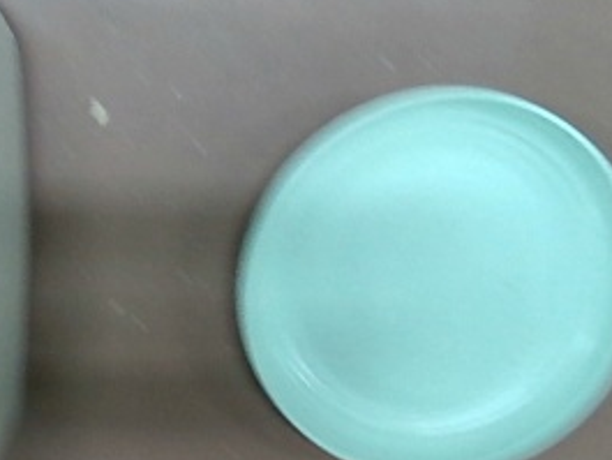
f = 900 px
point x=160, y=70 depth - 439 mm
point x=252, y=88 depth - 449 mm
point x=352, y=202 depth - 457 mm
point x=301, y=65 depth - 451 mm
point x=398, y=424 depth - 483 mm
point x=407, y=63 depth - 459 mm
